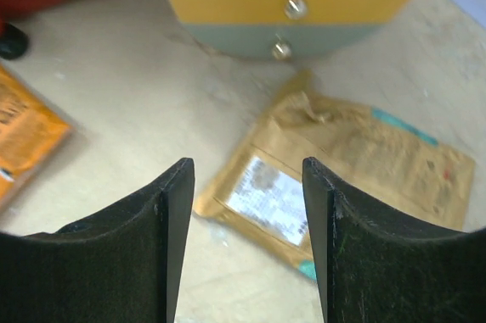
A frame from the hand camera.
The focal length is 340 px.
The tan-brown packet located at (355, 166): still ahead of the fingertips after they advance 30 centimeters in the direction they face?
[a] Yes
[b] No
b
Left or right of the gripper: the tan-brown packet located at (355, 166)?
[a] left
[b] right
b
